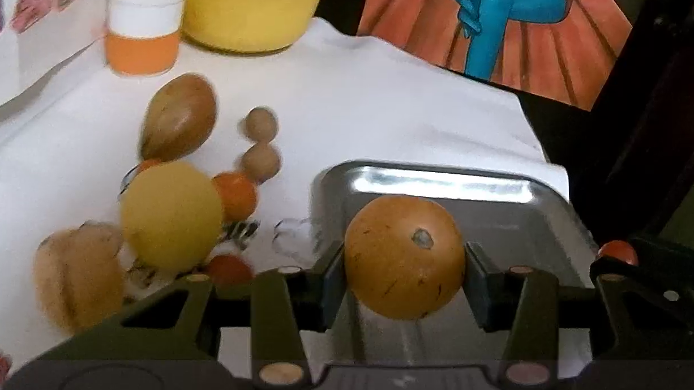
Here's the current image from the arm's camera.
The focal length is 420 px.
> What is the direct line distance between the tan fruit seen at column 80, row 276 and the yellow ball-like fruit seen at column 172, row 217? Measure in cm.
The 3D distance between the tan fruit seen at column 80, row 276 and the yellow ball-like fruit seen at column 172, row 217 comes to 5.6 centimeters.
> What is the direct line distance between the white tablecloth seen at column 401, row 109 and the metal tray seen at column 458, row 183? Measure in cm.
The 3D distance between the white tablecloth seen at column 401, row 109 and the metal tray seen at column 458, row 183 comes to 14.5 centimeters.
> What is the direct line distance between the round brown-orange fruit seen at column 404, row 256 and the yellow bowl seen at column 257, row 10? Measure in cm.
The 3D distance between the round brown-orange fruit seen at column 404, row 256 and the yellow bowl seen at column 257, row 10 comes to 35.5 centimeters.
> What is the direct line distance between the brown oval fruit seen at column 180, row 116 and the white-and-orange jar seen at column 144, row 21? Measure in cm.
The 3D distance between the brown oval fruit seen at column 180, row 116 and the white-and-orange jar seen at column 144, row 21 comes to 13.8 centimeters.
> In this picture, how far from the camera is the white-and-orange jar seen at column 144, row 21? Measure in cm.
Relative to the camera, the white-and-orange jar seen at column 144, row 21 sits at a depth of 31.4 centimeters.
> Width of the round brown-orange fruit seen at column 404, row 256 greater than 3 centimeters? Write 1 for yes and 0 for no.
1
